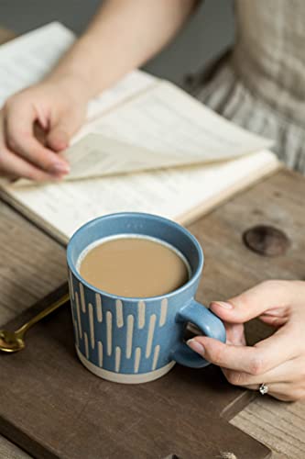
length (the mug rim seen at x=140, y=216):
87 millimetres
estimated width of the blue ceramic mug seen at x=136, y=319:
89 millimetres
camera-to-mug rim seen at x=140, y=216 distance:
764 millimetres
